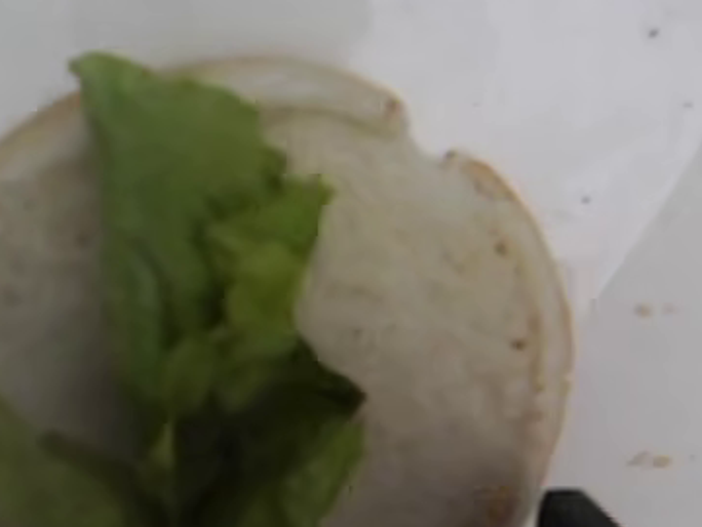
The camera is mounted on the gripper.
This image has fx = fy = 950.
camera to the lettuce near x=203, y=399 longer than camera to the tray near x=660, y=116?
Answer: no
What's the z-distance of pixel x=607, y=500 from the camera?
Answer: 6.1 inches or so.
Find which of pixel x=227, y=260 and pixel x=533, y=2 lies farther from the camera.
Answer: Pixel x=533, y=2 lies farther out.
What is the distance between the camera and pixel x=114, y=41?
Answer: It's roughly 5.1 inches from the lens.
